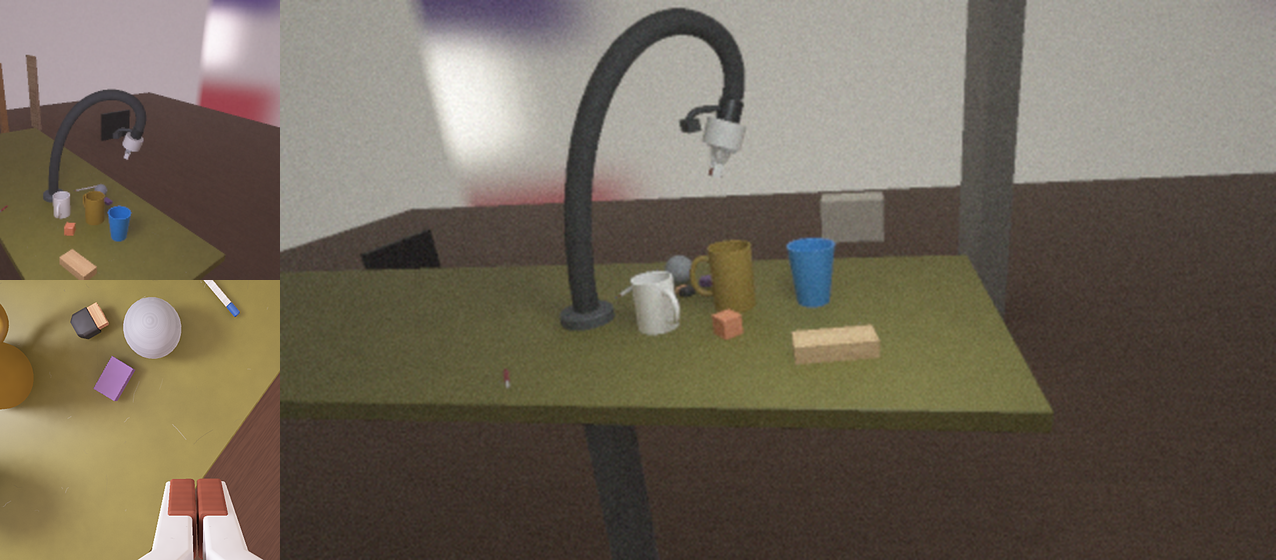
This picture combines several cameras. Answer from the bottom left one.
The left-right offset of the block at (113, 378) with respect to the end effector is 7.9cm to the left.
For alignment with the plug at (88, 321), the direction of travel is left.
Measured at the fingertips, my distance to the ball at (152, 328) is 17.2cm.
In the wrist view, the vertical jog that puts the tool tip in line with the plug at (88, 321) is 4.8cm up.
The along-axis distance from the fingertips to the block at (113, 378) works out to 18.6cm.
